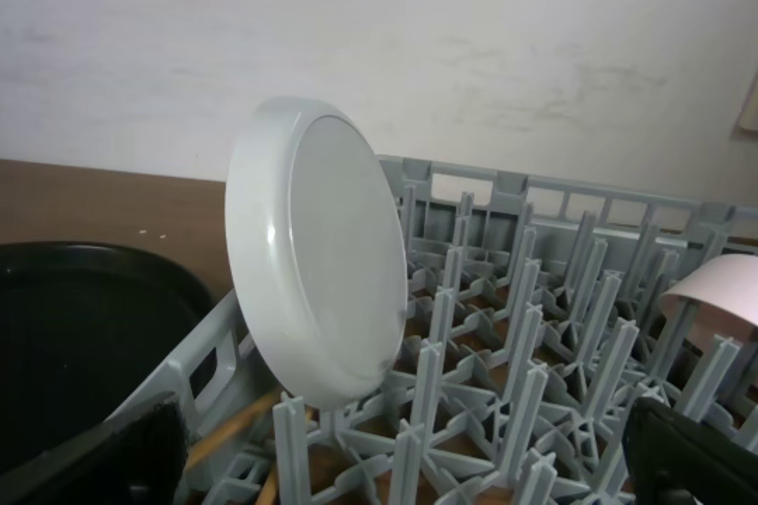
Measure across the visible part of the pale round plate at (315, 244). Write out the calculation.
True span ≈ 15.7 cm
Edges: (290, 98), (341, 404)
Span in the image = √((341 − 290)² + (404 − 98)²) = 310 px
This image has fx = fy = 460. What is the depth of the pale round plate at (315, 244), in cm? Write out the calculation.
Distance from the camera = focal length × true span / span in the image = 460 × 15.7 / 310 = 23.3 cm
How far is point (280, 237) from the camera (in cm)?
19.0
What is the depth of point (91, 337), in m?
0.347
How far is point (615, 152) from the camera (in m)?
0.567
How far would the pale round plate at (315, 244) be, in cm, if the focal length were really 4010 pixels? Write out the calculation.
Distance from the camera = focal length × true span / span in the image = 4010 × 15.7 / 310 = 203.1 cm
